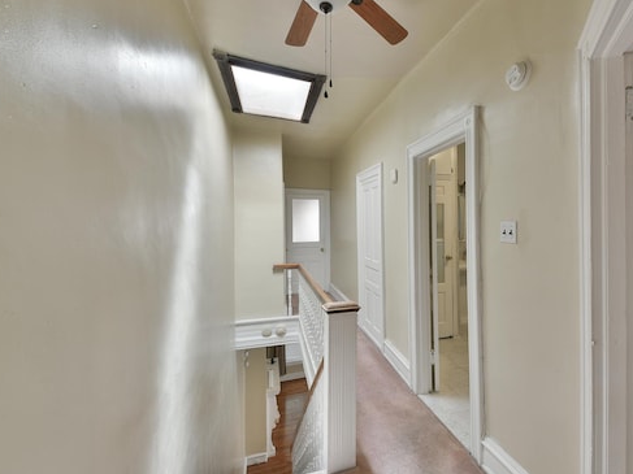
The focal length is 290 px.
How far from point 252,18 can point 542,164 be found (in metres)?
1.90

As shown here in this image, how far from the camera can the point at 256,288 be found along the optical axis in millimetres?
4151

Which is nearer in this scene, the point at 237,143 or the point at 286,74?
the point at 286,74

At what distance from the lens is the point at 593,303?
0.96 metres

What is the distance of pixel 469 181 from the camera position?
5.25 feet

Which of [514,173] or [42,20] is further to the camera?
[514,173]

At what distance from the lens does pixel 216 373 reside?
8.95ft

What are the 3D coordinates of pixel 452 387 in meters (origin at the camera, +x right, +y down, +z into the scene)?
(1.15, 1.25, 2.31)

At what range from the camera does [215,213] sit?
9.29ft

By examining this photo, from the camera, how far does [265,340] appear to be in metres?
4.13

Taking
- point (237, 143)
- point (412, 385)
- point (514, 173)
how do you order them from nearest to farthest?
point (514, 173) < point (412, 385) < point (237, 143)

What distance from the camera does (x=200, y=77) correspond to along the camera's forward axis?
229cm

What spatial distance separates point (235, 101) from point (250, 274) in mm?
2144

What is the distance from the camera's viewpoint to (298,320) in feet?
13.8

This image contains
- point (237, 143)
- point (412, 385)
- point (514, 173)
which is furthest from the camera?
point (237, 143)

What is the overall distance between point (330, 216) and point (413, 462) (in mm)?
4182

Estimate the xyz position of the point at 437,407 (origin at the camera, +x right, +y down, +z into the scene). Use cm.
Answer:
(90, 124, 205)

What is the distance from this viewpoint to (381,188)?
2.94 m

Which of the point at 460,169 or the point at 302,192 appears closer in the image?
the point at 460,169

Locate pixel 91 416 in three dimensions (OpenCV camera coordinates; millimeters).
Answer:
(-594, 486, 894)

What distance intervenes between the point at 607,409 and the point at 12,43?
1.96 metres

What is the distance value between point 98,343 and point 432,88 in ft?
7.54

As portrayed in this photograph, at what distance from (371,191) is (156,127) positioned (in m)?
2.29
